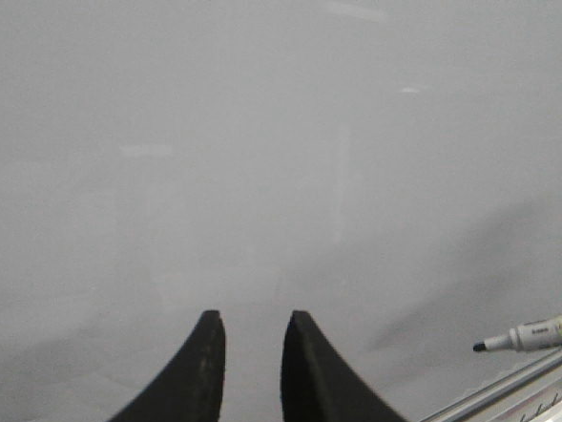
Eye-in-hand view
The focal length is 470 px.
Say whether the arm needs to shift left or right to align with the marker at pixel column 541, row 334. Right.
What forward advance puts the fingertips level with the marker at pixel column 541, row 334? 13 centimeters.
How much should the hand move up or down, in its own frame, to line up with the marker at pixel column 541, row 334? Down by 9 centimeters.
